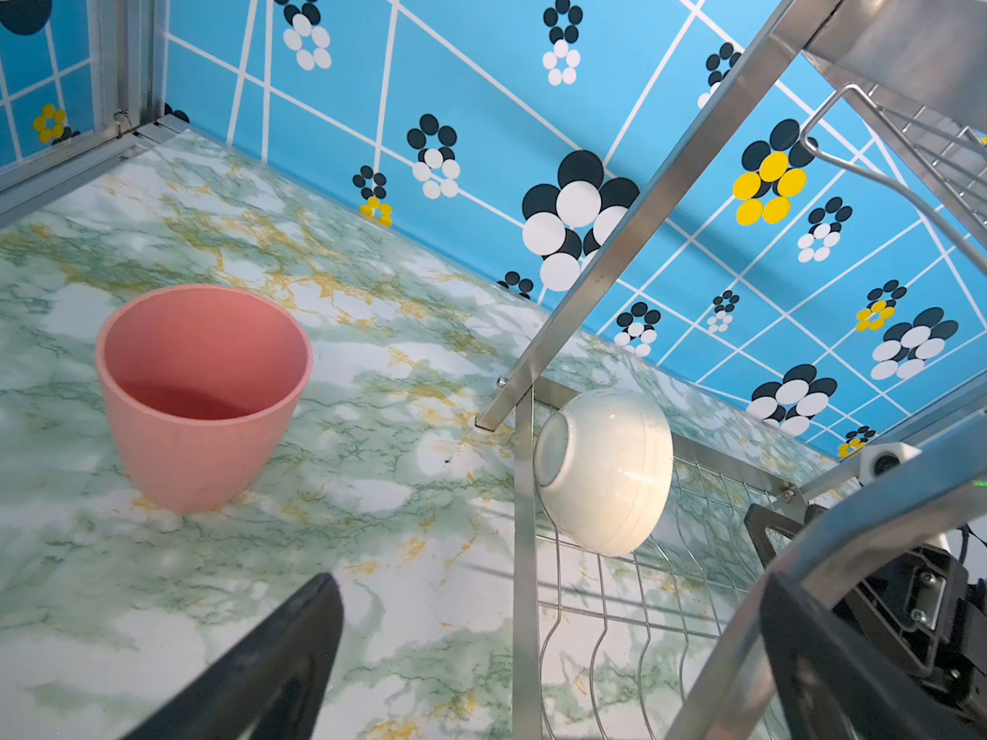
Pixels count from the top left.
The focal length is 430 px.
If the pink cup were pushed directly away from the centre of the photo, which way would it move in the image, left or right? Format: JSON
Answer: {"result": "left"}
With 12 o'clock as straight ahead, which is closer to the direction of the pink cup for a viewer at the camera looking where it looks: 3 o'clock or 9 o'clock? Format: JSON
Answer: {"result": "9 o'clock"}
